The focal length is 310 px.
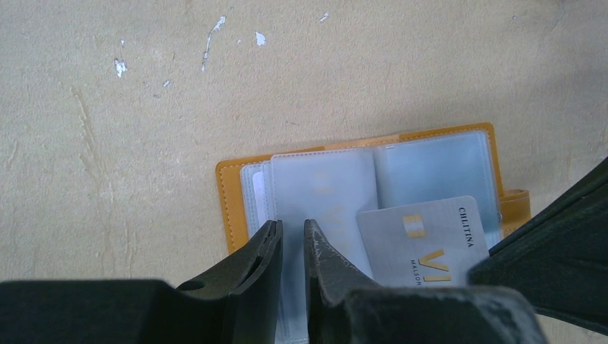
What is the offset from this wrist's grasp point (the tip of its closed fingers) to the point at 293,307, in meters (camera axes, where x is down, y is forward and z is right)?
(0.041, 0.004, 0.000)

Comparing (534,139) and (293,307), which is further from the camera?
(534,139)

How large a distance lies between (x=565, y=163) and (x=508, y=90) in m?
0.060

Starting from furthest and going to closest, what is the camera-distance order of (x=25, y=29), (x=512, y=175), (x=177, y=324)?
(x=512, y=175)
(x=25, y=29)
(x=177, y=324)

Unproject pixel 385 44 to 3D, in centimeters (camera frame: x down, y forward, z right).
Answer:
(-7.3, 17.2, 4.3)

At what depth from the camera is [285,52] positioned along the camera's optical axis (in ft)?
0.537

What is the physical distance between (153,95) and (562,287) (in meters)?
0.194

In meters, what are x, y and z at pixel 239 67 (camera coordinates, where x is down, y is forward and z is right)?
(-0.056, 0.160, -0.036)

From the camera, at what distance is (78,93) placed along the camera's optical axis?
0.489 ft

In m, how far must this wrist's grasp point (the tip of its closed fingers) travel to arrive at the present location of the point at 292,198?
0.014

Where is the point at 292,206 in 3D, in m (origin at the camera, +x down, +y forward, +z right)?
(0.015, 0.152, -0.008)

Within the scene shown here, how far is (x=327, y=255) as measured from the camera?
0.096 metres

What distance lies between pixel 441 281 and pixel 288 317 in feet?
0.246

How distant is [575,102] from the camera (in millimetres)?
192

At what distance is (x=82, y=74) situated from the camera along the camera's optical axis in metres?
0.149

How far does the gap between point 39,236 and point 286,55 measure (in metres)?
0.152

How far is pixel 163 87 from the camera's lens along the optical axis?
0.155m

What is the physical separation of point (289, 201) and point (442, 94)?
0.109 metres

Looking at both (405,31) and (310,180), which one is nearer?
(310,180)

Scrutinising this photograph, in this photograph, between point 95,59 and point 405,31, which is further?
point 405,31

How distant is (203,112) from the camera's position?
15.8cm

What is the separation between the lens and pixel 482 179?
0.166 metres

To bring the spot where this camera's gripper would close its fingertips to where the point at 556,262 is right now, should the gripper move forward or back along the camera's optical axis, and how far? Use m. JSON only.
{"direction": "back", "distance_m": 0.038}

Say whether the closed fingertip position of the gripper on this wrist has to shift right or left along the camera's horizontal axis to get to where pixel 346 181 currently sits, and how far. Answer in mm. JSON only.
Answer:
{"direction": "right", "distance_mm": 27}

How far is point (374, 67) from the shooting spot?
171 mm

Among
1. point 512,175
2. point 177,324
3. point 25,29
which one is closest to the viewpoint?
point 177,324

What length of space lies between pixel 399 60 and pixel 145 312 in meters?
0.176
